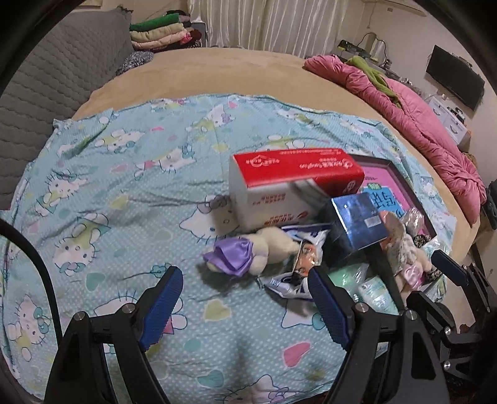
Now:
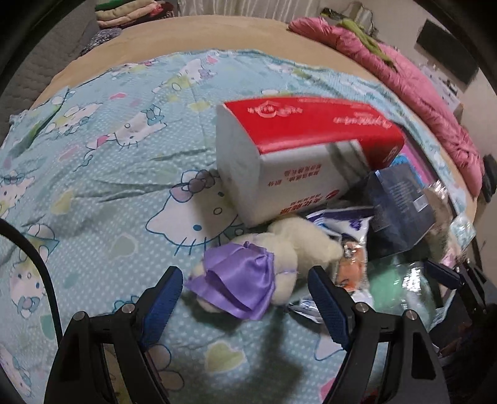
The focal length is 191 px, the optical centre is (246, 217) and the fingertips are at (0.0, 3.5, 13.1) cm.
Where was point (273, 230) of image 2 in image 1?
[257, 233]
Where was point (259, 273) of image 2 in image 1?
[243, 251]
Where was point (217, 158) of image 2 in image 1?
[229, 188]
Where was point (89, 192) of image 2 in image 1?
[141, 198]
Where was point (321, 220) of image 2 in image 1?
[294, 232]
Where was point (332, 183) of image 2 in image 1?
[299, 206]
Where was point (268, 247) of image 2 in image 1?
[250, 239]
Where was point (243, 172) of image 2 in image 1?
[241, 197]
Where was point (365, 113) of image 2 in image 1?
[329, 158]
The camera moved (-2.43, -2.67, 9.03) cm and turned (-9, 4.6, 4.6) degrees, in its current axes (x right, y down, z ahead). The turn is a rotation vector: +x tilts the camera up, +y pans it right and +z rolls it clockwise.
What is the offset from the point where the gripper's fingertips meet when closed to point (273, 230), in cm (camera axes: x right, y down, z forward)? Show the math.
Match in image 1: (257, 233)
Lens distortion: small
Without the rotation = (257, 233) rotated by (9, -4.6, -4.6) degrees = (242, 203)
Parallax in x = 242 - 273 = -31 px
Pixels from centre = 242 - 246 = -4 px
Depth = (focal length * move right - pixels from centre * move ahead) / parallax = (191 * (-2.43) - (-4) * 9.03) / (-31) = (-464.13 - (-36.12)) / (-31) = -428.01 / (-31) = 13.8 cm
Right of the camera = (x - centre x) * depth / focal length = (273 - 246) * 13.8 / 191 = 2.0 cm
Down from the camera = (y - centre y) * depth / focal length = (230 - 217) * 13.8 / 191 = 0.9 cm
Offset = (right, down, depth) - fingertips = (2.0, 0.9, 13.8) - (0.0, 3.5, 13.1) = (2.0, -2.6, 0.7) cm
If I closed now, would that point be between the fingertips? no
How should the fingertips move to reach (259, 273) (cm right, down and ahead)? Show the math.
Match in image 1: (243, 251)
Lens distortion: small
Without the rotation = (243, 251) rotated by (9, -4.6, -4.6) degrees = (229, 221)
Parallax in y = 221 - 273 = -52 px
Pixels from centre = 221 - 217 = 4 px
Depth = (focal length * move down - pixels from centre * move ahead) / parallax = (191 * (-2.67) - 4 * 9.03) / (-52) = (-509.97 - 36.12) / (-52) = -546.09 / (-52) = 10.5 cm
Right of the camera = (x - centre x) * depth / focal length = (259 - 246) * 10.5 / 191 = 0.7 cm
Down from the camera = (y - centre y) * depth / focal length = (273 - 217) * 10.5 / 191 = 3.1 cm
Offset = (right, down, depth) - fingertips = (0.7, 3.1, 10.5) - (0.0, 3.5, 13.1) = (0.7, -0.4, -2.6) cm
If I closed now, would that point be between the fingertips? yes
